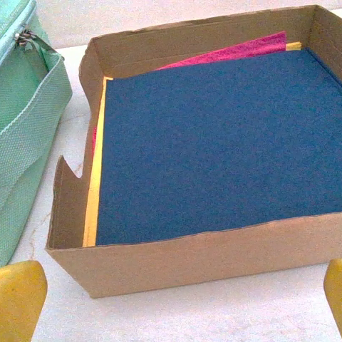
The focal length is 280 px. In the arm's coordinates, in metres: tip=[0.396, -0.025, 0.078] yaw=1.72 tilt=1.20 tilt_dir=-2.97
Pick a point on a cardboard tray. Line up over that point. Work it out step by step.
Cardboard tray: pixel (186, 263)
Spot straight below the gripper: (193, 327)
Offset right in the picture ≈ -0.001 m
Offset up in the picture ≈ 0.019 m
Picture right, in the arm's axes = (cos(yaw), sin(yaw)) = (cos(1.72), sin(1.72)) = (-0.149, 0.989)
Picture up, in the arm's axes = (-sin(yaw), cos(yaw)) = (-0.989, -0.149)
Move = offset right * picture right + offset up * picture up = -0.001 * (-0.149, 0.989) + 0.019 * (-0.989, -0.149) = (-0.019, -0.004) m
Target = tip + move = (0.396, -0.025) + (-0.019, -0.004) = (0.377, -0.029) m
Length of the move = sqrt((-0.019)^2 + (-0.004)^2) = 0.019 m
Already lined up (within 0.02 m)? 0.019 < 0.02, so yes
